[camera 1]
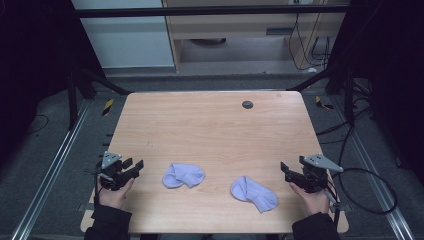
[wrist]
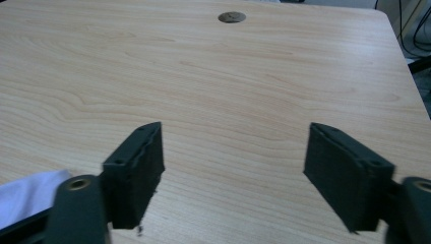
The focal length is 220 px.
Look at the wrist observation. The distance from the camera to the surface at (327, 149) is 8cm.
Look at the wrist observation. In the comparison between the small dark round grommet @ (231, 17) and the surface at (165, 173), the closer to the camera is the surface at (165, 173).
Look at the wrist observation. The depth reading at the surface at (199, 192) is 17cm.
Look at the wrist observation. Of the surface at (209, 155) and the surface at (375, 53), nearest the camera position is the surface at (209, 155).
